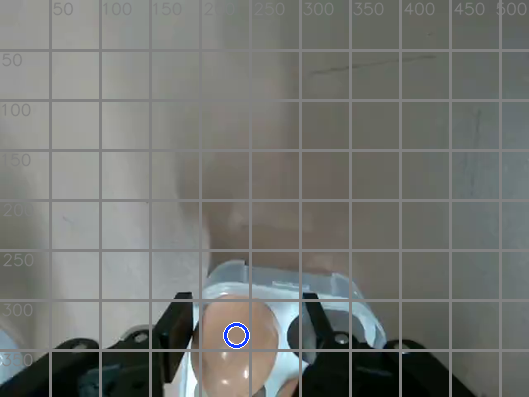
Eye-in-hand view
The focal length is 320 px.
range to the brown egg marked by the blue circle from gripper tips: 0.02 meters
